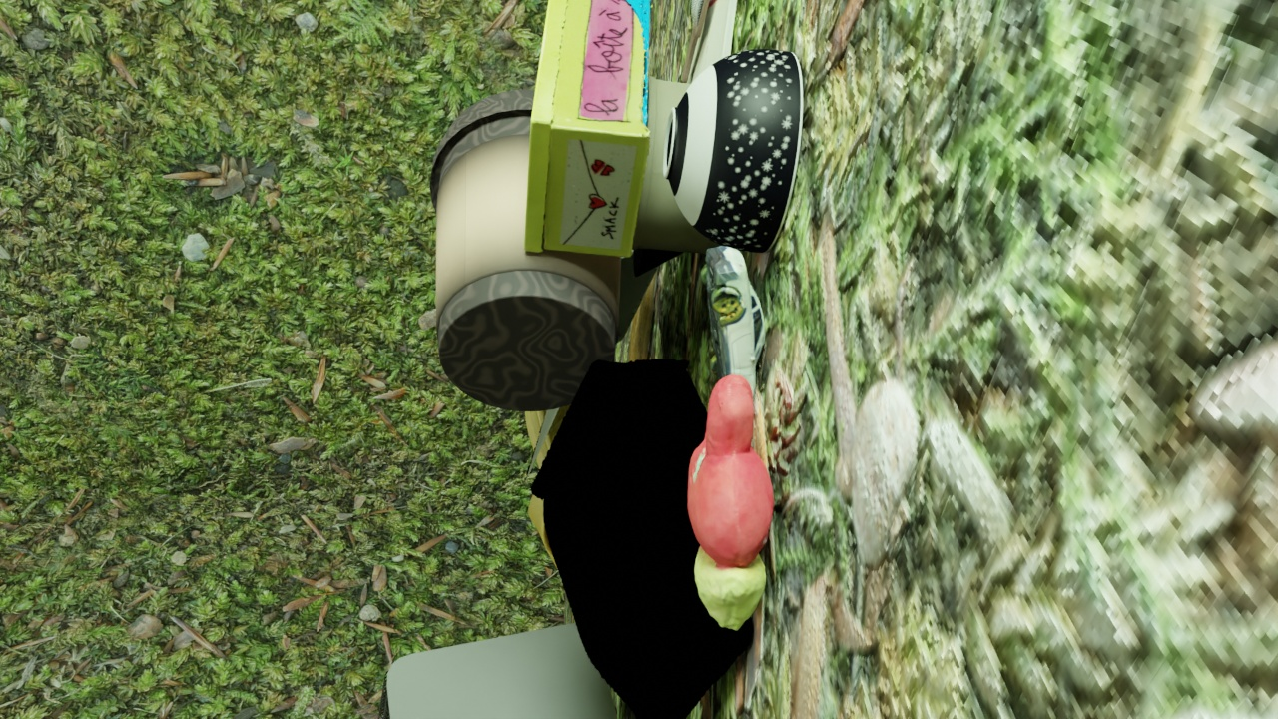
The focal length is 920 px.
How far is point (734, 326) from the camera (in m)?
0.54
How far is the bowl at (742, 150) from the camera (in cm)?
55.5
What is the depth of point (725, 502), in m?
0.47
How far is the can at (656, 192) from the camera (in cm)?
69.3
